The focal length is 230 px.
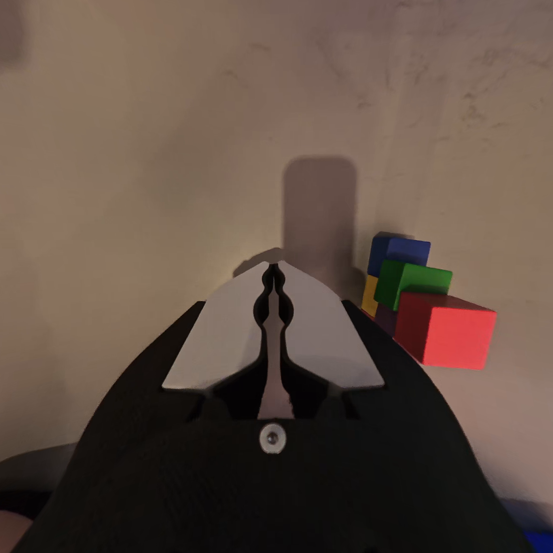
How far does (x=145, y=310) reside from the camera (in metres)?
0.170

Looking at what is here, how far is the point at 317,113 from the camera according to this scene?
0.150 m

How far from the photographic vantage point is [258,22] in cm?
14.3

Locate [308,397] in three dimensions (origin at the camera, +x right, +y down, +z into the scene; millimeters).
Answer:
(10, 37, 71)

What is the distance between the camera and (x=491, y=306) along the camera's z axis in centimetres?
16.7

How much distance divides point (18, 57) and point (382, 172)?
9.60 inches

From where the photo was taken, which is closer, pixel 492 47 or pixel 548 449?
pixel 492 47

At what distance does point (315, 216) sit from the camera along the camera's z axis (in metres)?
0.160

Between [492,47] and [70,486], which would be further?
[492,47]

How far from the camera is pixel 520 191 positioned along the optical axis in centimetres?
15.5

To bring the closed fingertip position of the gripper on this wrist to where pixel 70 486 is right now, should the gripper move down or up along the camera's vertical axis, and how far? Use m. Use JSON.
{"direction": "down", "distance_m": 0.049}

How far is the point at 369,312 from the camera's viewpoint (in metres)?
0.152

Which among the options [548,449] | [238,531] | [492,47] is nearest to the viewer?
[238,531]

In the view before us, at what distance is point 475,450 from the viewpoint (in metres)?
0.184

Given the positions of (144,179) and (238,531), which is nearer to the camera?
(238,531)

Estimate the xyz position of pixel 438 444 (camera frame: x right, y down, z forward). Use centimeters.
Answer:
(3.7, 3.8, 5.3)

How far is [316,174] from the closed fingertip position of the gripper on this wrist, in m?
0.069

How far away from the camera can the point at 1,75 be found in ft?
0.485

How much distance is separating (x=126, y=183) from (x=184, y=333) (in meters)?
0.132

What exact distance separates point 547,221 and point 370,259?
0.123 metres

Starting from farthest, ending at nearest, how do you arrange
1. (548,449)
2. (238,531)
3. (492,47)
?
(548,449)
(492,47)
(238,531)

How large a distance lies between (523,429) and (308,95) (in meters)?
0.292

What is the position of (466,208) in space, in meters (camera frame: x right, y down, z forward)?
(0.129, -0.046, 0.158)

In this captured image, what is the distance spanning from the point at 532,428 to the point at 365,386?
0.226 m

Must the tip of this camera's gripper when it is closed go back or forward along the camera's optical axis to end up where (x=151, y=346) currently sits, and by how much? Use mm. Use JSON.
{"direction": "back", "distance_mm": 68}

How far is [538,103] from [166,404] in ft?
0.845

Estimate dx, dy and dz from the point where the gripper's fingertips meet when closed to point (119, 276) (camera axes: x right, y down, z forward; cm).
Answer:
(-11.1, 0.7, 2.1)
